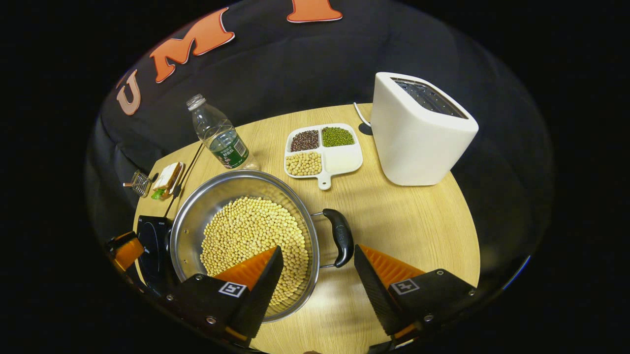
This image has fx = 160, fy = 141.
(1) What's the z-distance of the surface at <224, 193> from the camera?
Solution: 10.7 in
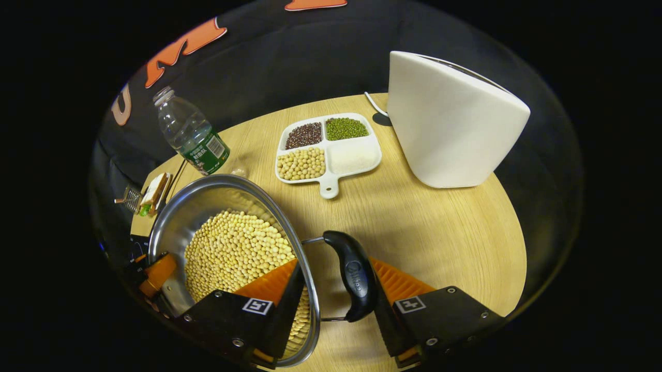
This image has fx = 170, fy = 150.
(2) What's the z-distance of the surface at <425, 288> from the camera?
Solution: 3.1 in
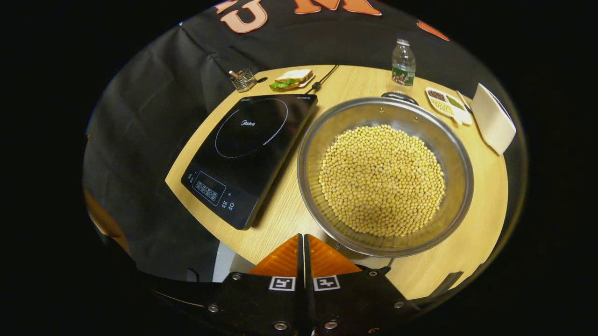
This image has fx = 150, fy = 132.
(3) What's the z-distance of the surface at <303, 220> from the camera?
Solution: 10.0 in
